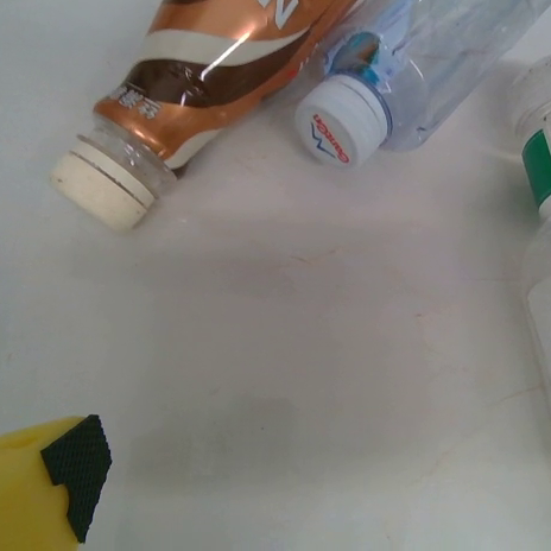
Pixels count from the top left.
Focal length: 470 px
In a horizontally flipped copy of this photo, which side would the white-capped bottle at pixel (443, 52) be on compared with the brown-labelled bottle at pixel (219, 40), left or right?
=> Left.
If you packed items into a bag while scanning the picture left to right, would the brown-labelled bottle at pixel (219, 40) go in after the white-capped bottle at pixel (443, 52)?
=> No.
